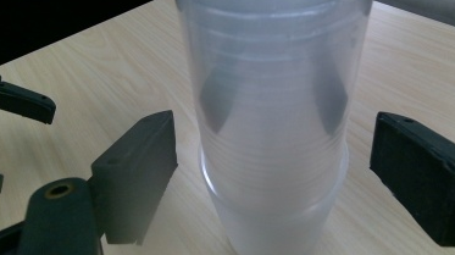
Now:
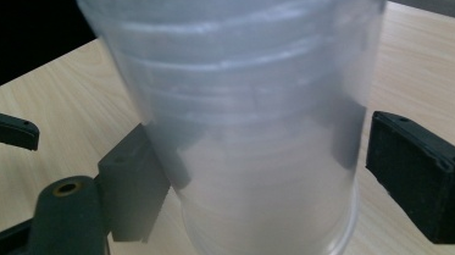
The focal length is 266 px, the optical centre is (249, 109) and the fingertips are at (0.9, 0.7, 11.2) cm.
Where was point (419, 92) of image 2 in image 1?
[403, 86]
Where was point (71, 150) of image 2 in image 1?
[78, 127]
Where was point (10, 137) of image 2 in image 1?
[27, 109]
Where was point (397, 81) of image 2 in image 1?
[384, 75]
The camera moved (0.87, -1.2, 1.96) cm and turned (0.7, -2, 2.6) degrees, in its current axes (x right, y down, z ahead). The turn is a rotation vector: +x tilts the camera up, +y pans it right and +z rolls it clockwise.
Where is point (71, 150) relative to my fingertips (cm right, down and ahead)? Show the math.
Same point in image 1: (78, 127)
Lens distortion: small
With the camera's turn undone = (78, 127) rotated by (-0.7, 2, -2.6) degrees = (92, 137)
Disparity in x = 92 − 71 = 21 px
Pixels from centre = 92 − 249 = -157 px
Depth = (focal length × move right − pixels from centre × move ahead) ÷ disparity = (266 × 0.87 − (-157) × 1.96) ÷ 21 = (231.42 − (-307.72)) ÷ 21 = 539.14 ÷ 21 = 25.7 cm
Right of the camera ≈ -17.4 cm
Down from the camera ≈ 4.0 cm
From the fingertips = (right, down, depth) − fingertips = (-17.4, 4.0, 25.7) − (0.9, 0.7, 11.2) = (-18.3, 3.3, 14.5) cm
Is that point where the fingertips would close? no
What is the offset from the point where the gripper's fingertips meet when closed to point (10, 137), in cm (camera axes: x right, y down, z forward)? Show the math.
Same point in image 1: (27, 109)
Lens distortion: small
With the camera's turn undone = (27, 109) rotated by (-0.7, 2, -2.6) degrees = (43, 122)
Disparity in x = 43 − 10 = 33 px
Pixels from centre = 43 − 249 = -206 px
Depth = (focal length × move right − pixels from centre × move ahead) ÷ disparity = (266 × 0.87 − (-206) × 1.96) ÷ 33 = (231.42 − (-403.76)) ÷ 33 = 635.18 ÷ 33 = 19.2 cm
Right of the camera ≈ -17.5 cm
Down from the camera ≈ 2.0 cm
From the fingertips = (right, down, depth) − fingertips = (-17.5, 2.0, 19.2) − (0.9, 0.7, 11.2) = (-18.4, 1.3, 8.0) cm
Is that point where the fingertips would close? no
